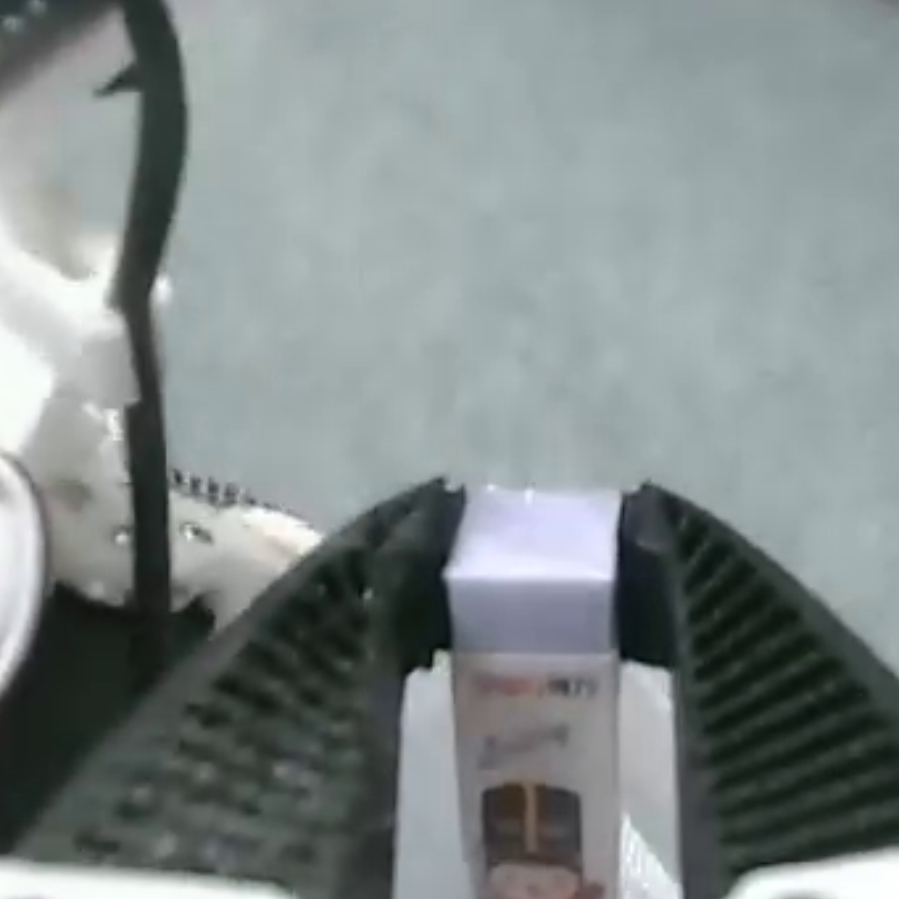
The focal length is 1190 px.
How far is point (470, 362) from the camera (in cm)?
47.4
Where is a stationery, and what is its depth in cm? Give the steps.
Location: (531, 779)
Endpoints: (454, 739), (618, 739)
Apparent size = 618 - 454 = 164 px
Actual size ≈ 1.8 cm
Distance = focal length * actual size / apparent size = 1190 * 1.8 / 164 = 13.1 cm
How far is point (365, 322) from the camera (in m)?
0.487
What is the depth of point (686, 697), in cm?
9.9
